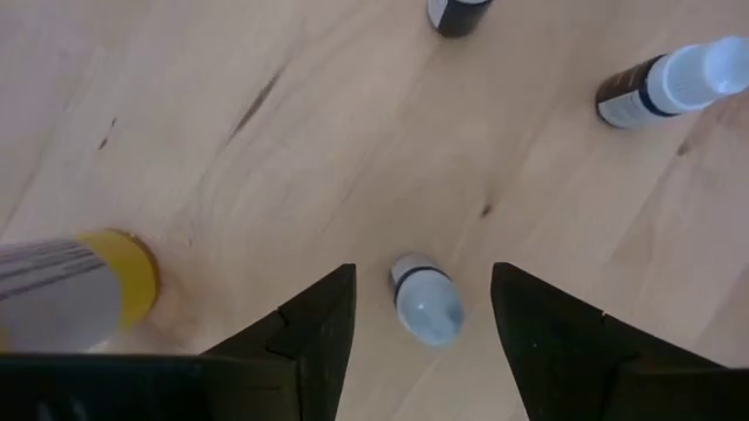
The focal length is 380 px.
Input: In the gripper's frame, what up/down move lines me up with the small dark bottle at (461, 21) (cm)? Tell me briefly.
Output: Go 7.2 cm up.
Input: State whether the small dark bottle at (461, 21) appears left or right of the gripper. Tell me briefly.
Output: Easy: right.
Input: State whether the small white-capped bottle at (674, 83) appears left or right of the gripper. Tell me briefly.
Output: Easy: right.
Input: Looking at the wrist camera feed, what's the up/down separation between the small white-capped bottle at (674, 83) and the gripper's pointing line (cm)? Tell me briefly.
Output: I'd say 5.4 cm up.
